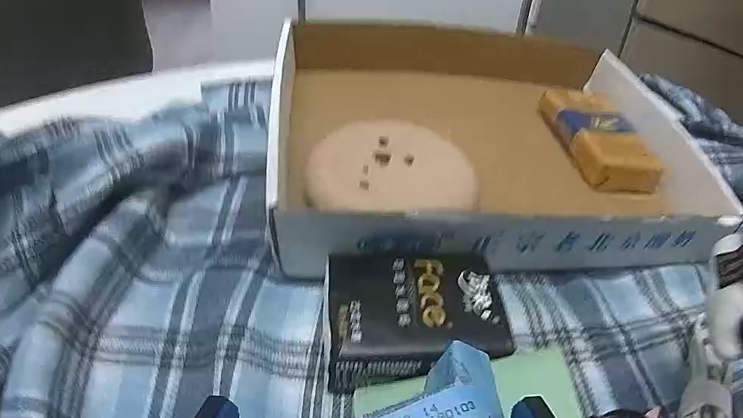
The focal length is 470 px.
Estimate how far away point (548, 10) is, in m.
1.133
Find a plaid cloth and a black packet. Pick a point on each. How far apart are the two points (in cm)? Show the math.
Plaid cloth: pixel (3, 320), depth ≈ 13.8 cm
Black packet: pixel (394, 310), depth ≈ 15.9 cm
Gap across the image ≈ 15.1 cm
Depth gap = 15.9 - 13.8 = 2.1 cm
Total distance = sqrt(gap across the image^2 + depth gap^2) = sqrt(15.1^2 + 2.1^2) = 15.2 cm
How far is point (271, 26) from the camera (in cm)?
116.3
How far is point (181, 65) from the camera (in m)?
2.057
